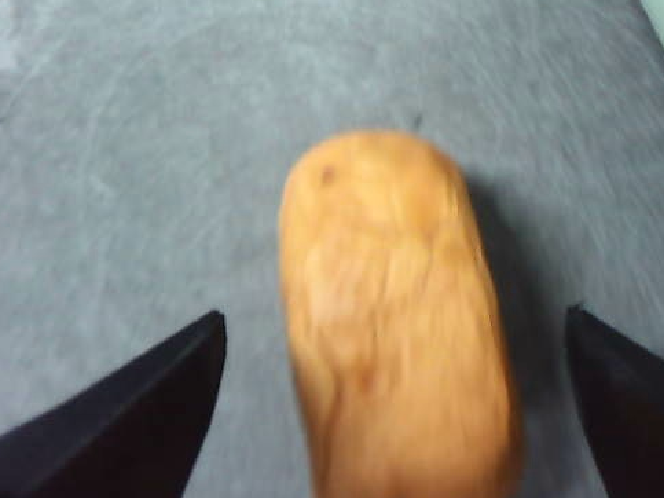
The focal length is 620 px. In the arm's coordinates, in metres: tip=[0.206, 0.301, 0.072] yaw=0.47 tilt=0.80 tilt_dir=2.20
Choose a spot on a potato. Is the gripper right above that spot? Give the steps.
Potato: pixel (397, 322)
Going straight down, the gripper lands at: (400, 330)
Gap right in the image: about 0.000 m
Gap up in the image: about 0.001 m
Image right, in the arm's axes = (cos(yaw), sin(yaw)) = (cos(0.47), sin(0.47)) = (0.892, 0.453)
Image up, in the arm's axes = (-sin(yaw), cos(yaw)) = (-0.453, 0.892)
Move = gap right * image right + gap up * image up = 0.000 * (0.892, 0.453) + 0.001 * (-0.453, 0.892) = (0.000, 0.001) m
Goal = tip + move = (0.206, 0.301) + (0.000, 0.001) = (0.206, 0.302) m
Distance to move = sqrt(0.000^2 + 0.001^2) = 0.001 m
Lined up (within 0.02 m)? 0.001 < 0.02, so yes
